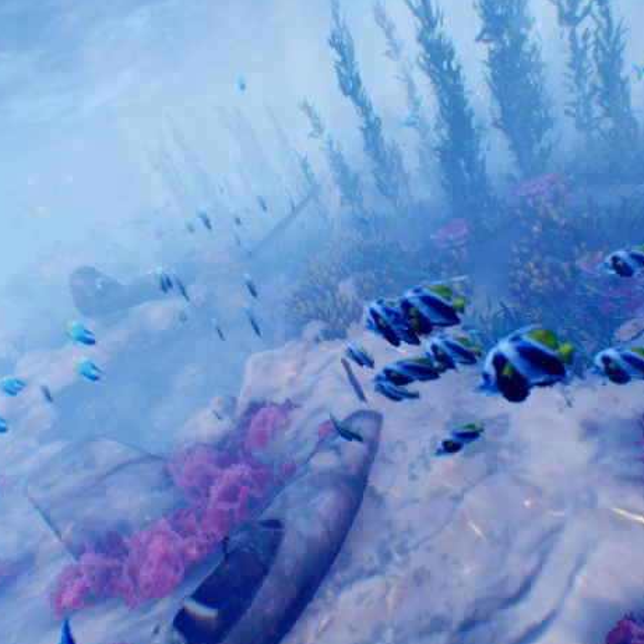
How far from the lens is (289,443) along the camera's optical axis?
8.77 meters

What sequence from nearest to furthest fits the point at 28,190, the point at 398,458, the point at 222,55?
the point at 398,458, the point at 222,55, the point at 28,190

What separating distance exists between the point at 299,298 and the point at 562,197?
751 centimetres

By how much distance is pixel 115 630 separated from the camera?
246 inches

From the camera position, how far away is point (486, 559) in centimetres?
535

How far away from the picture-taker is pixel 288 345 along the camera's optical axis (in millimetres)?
11387

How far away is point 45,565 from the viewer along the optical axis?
8.92 m

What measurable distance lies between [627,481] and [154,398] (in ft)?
57.4

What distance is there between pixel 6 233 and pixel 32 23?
4195 cm

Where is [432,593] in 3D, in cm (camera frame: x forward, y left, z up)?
(527, -130, -315)

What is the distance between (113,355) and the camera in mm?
18380

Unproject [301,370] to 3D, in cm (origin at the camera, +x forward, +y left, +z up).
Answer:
(1057, 47, -113)

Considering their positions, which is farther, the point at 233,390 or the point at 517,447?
the point at 233,390

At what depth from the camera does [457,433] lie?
11.7ft

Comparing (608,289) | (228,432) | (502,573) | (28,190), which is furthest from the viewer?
(28,190)

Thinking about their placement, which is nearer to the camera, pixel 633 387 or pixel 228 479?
pixel 633 387

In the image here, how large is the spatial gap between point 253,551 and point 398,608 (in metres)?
1.81

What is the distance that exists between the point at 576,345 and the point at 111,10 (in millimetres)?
24125

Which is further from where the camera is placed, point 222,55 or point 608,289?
point 222,55

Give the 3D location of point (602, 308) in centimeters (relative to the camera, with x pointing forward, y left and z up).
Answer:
(783, -507, 26)

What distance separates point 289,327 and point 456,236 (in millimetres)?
5607

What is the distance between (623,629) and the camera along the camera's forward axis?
13.3 ft

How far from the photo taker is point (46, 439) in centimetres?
1642
